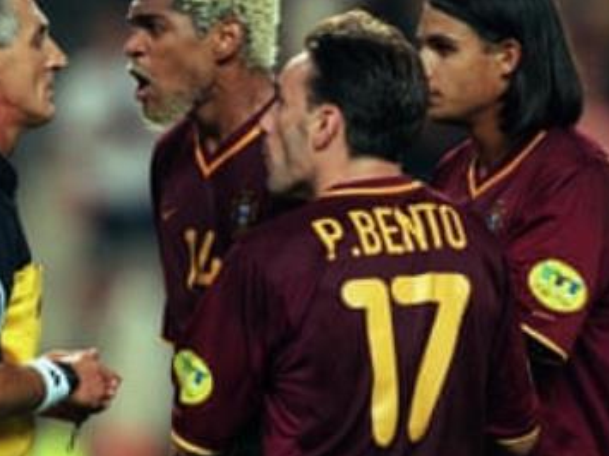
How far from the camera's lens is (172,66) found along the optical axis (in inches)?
685

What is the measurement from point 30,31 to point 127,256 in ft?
48.8

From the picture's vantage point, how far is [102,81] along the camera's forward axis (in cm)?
3218

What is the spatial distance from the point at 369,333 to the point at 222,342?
1.22 feet

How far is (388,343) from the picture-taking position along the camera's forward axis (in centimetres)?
1567

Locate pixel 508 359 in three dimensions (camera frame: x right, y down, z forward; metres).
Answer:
(0.48, 0.31, 16.13)

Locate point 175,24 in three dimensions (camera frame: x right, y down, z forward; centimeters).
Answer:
(-33, -52, 1737)

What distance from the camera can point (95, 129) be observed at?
31.9m

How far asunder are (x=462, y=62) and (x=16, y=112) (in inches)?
43.5

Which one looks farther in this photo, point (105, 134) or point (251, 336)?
point (105, 134)

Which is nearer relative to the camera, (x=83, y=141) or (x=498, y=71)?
(x=498, y=71)

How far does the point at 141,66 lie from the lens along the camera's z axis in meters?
17.5

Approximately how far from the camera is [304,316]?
51.3ft

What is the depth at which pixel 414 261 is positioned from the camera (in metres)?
15.8

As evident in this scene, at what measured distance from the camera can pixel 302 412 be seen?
51.5 feet

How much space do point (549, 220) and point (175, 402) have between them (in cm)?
108

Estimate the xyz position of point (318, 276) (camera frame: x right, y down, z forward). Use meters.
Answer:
(0.03, 0.11, 15.67)

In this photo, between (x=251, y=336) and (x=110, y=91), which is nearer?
(x=251, y=336)

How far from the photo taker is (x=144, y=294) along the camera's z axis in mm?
31196

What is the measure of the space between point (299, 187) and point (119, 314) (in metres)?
15.0

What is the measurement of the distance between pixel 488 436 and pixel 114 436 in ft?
41.4
